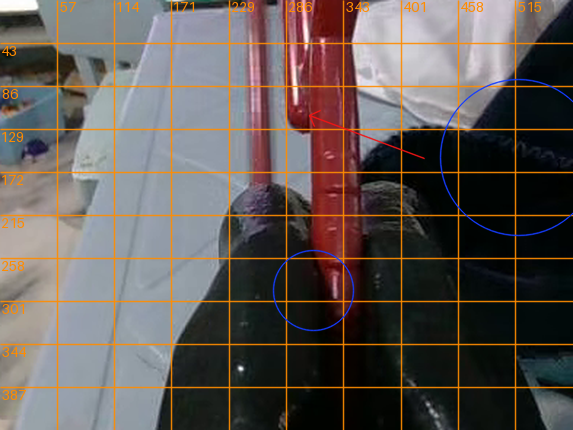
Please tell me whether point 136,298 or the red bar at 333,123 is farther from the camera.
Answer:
Point 136,298
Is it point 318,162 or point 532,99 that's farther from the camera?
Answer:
Point 532,99
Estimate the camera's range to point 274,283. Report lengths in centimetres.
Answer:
Approximately 6.5 cm
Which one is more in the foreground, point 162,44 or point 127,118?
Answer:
Point 127,118
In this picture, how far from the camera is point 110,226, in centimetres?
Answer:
Approximately 27.3 cm
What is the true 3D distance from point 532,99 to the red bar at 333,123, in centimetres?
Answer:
Approximately 18.3 cm
